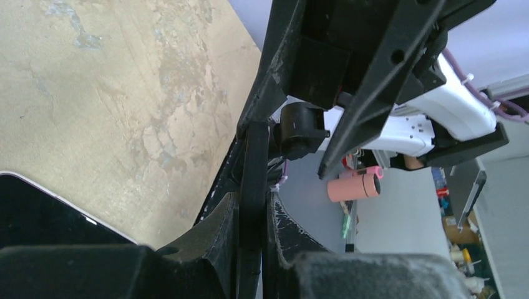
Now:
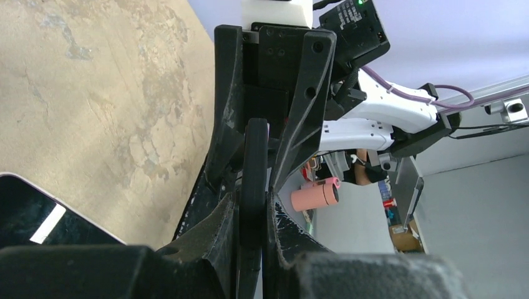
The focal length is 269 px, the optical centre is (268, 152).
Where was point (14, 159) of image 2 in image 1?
[16, 157]
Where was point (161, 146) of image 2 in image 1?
[179, 136]
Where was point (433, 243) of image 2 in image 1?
[496, 237]
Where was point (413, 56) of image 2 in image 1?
[481, 23]
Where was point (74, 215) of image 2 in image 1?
[78, 214]
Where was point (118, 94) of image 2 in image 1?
[131, 84]
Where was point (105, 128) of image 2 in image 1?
[116, 120]
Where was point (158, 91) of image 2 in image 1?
[177, 78]
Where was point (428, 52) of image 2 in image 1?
[503, 15]
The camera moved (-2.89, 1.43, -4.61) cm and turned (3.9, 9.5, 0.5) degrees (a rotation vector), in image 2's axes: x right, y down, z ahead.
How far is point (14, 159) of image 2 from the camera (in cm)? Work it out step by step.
Same point in image 1: (16, 157)
Lens distortion: small
Without the rotation = (16, 157) rotated by (-3.9, -9.5, -0.5) degrees = (-86, 181)
Disparity in x = -86 - 14 = -100 px
Pixels from centre = -86 - 268 = -354 px
Depth = (focal length * move right - pixels from centre * move ahead) / disparity = (269 * (-2.89) - (-354) * (-4.61)) / (-100) = (-777.41 - 1631.94) / (-100) = -2409.35 / (-100) = 24.1 cm
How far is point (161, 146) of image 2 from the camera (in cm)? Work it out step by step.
Same point in image 1: (179, 136)
Lens distortion: small
Without the rotation = (179, 136) rotated by (-3.9, -9.5, -0.5) degrees = (126, 155)
Disparity in x = 126 - 161 = -35 px
Pixels from centre = 126 - 268 = -142 px
Depth = (focal length * move right - pixels from centre * move ahead) / disparity = (269 * (-2.89) - (-142) * (-4.61)) / (-35) = (-777.41 - 654.62) / (-35) = -1432.03 / (-35) = 40.9 cm
